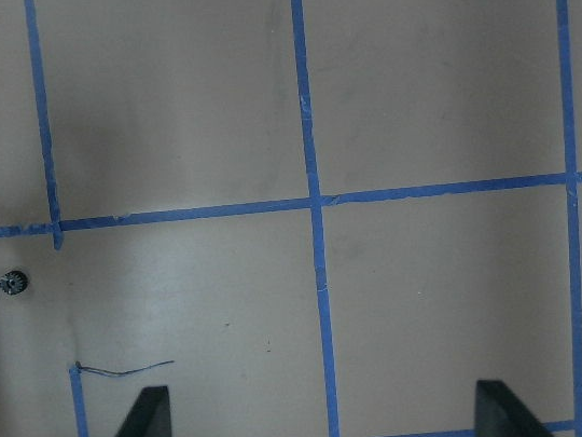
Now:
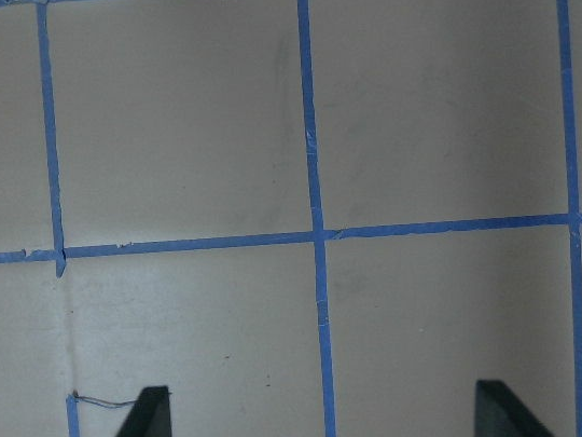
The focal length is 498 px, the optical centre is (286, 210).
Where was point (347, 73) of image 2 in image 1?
[340, 36]
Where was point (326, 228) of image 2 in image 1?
[322, 194]
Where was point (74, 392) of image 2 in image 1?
[77, 363]
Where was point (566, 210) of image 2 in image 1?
[563, 170]
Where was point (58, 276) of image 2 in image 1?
[56, 249]
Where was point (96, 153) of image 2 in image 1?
[88, 124]
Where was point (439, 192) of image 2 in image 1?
[435, 155]
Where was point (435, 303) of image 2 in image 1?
[433, 266]
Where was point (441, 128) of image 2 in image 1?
[436, 90]
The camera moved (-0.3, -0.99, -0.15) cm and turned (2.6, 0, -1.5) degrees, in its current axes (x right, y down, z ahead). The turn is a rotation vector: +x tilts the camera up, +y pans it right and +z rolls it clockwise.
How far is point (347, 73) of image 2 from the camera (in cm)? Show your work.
Match in image 1: (340, 36)
Lens distortion: small
Without the rotation = (340, 36) rotated by (-2.6, 0, 1.5) degrees = (343, 62)
Shift in y = 62 − 73 = -11 px
Pixels from centre = 62 − 210 = -148 px
Depth = (focal length × move down − pixels from centre × move ahead) / shift = (498 × (-0.99) − (-148) × (-0.15)) / (-11) = (-493.02 − 22.2) / (-11) = -515.22 / (-11) = 46.8 cm
